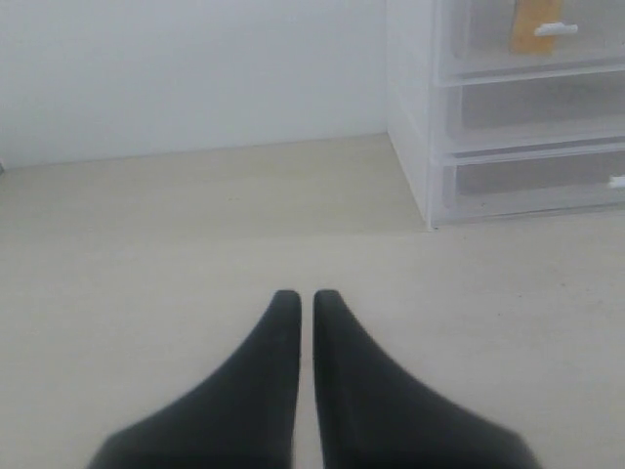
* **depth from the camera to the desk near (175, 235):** 512 millimetres
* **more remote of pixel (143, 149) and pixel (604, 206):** pixel (143, 149)
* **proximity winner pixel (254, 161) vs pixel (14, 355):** pixel (14, 355)
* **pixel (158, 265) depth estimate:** 468 millimetres
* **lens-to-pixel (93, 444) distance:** 310 millimetres
